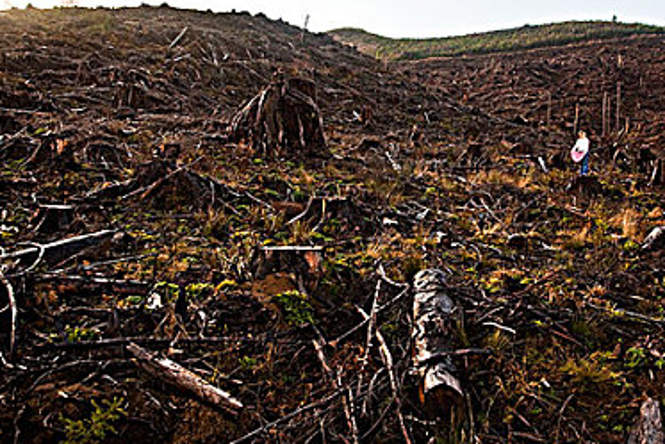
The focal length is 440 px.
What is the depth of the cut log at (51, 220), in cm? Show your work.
Edges: (35, 218), (73, 218)
Real size ≈ 35.2 cm
Size in the image = 73 − 35 = 38 px
Depth = focal length × real size ÷ size in the image = 440 × 35.2 ÷ 38 = 407.6 cm
